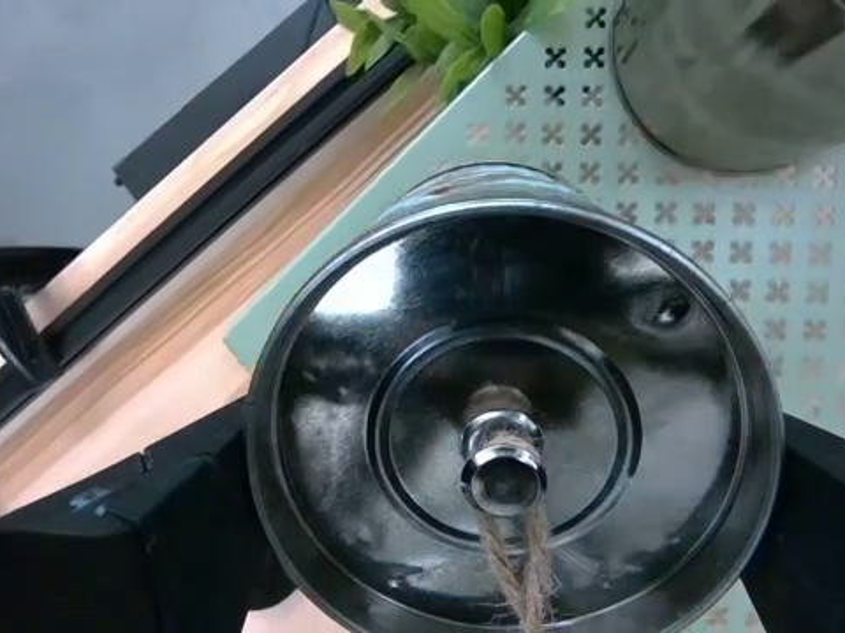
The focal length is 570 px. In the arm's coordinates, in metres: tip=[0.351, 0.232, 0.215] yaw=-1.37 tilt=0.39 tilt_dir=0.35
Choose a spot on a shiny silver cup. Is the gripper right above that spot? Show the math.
Shiny silver cup: at (507, 422)
Spot straight below the gripper: (491, 422)
Offset right in the picture ≈ 0.001 m
Offset up in the picture ≈ 0.004 m
Picture right, in the arm's axes = (cos(yaw), sin(yaw)) = (cos(-1.37), sin(-1.37)) = (0.199, -0.980)
Picture up, in the arm's axes = (-sin(yaw), cos(yaw)) = (0.980, 0.199)
Move = offset right × picture right + offset up × picture up = 0.001 × (0.199, -0.980) + 0.004 × (0.980, 0.199) = (0.004, 0.000) m
New position = tip + move = (0.351, 0.232) + (0.004, 0.000) = (0.355, 0.232) m
Distance to move = √(0.004² + 0.000²) = 0.004 m
Lined up (within 0.02 m)? 0.004 < 0.02, so yes
